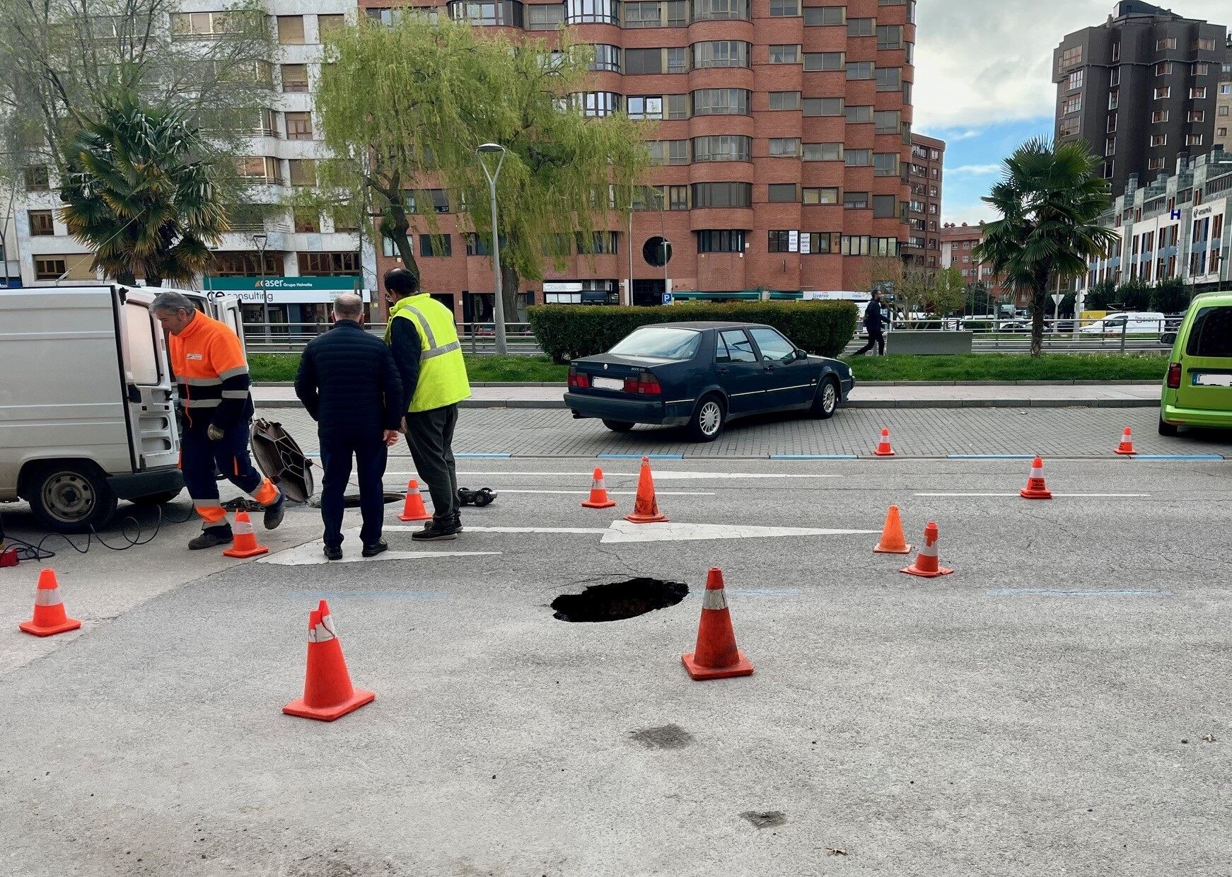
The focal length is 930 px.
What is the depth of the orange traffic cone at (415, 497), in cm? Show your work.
Edge pixels: (414, 478), (414, 521)
Physical size ≈ 38.0 cm
Size in pixels = 521 - 478 = 43 px
Depth = focal length * physical size / size in pixels = 930 * 38.0 / 43 = 821.9 cm
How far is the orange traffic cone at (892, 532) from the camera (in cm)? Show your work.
Edge pixels: (892, 504), (892, 553)
Physical size ≈ 36.0 cm
Size in pixels = 553 - 504 = 49 px
Depth = focal length * physical size / size in pixels = 930 * 36.0 / 49 = 683.3 cm
